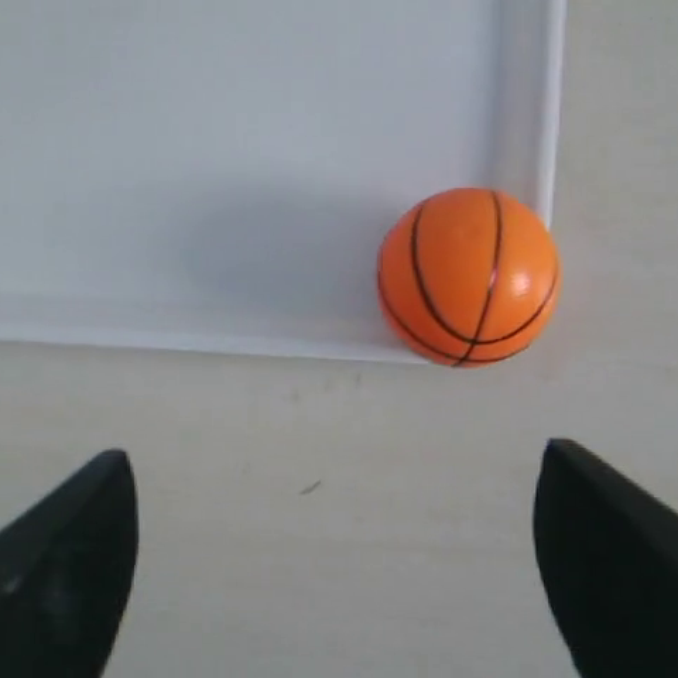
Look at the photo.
By how much should the gripper move forward to bring its tips level with the white tray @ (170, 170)? Roughly is fine. Answer: approximately 0.19 m
Checking: how far is the orange ball from my camera right now? Roughly is fine. Answer: approximately 0.21 m
To aim straight at the orange ball, how far up or down in the end effector's frame should the gripper travel? Roughly is fine. Answer: 0.01 m up
My fingers vs the white tray: how far apart, left to right? Roughly is fine. Answer: 0.07 m to the left
For the orange ball, what's the left/right correction for the gripper? Roughly is fine. Answer: 0.04 m to the right
